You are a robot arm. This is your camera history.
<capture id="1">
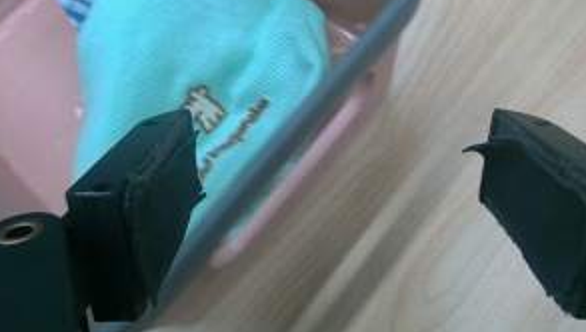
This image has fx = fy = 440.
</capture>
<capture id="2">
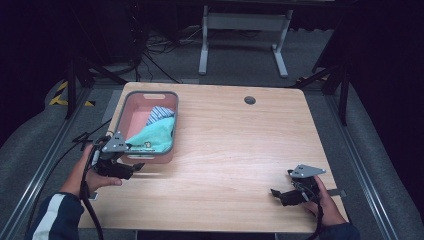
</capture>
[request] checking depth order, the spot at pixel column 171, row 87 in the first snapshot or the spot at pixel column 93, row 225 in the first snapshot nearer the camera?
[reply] spot at pixel column 93, row 225 in the first snapshot
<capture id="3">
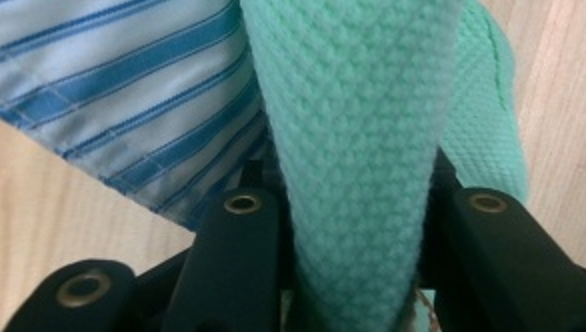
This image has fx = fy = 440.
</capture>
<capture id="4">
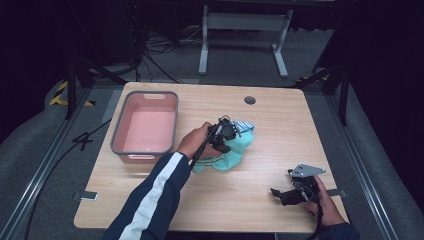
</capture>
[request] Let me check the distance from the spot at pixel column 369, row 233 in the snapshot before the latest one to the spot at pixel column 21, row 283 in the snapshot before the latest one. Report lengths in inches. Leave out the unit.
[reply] 6.0
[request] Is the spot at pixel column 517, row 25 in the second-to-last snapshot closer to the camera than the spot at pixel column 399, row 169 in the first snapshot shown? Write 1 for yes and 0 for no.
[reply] 1
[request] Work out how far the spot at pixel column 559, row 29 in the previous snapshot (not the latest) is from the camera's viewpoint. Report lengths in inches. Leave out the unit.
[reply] 5.6
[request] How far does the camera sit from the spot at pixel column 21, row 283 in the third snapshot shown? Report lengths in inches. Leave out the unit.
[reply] 6.6
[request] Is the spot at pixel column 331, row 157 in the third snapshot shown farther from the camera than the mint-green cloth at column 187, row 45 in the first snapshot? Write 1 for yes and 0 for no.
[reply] 0
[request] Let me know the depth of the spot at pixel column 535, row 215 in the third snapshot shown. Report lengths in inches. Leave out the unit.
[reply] 5.7
